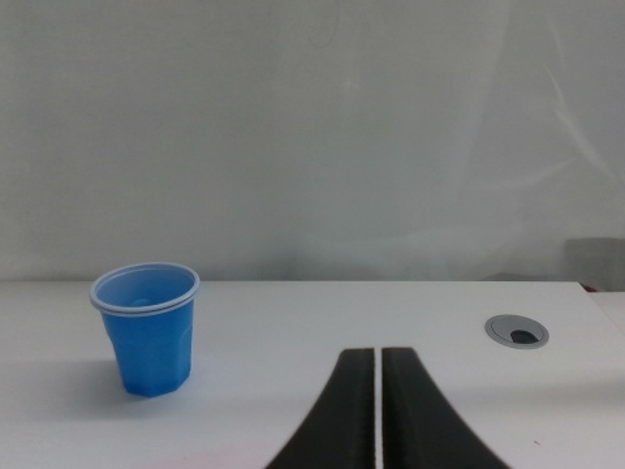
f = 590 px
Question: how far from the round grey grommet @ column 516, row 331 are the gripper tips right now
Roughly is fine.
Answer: about 446 millimetres

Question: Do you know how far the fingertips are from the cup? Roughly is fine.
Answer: about 365 millimetres

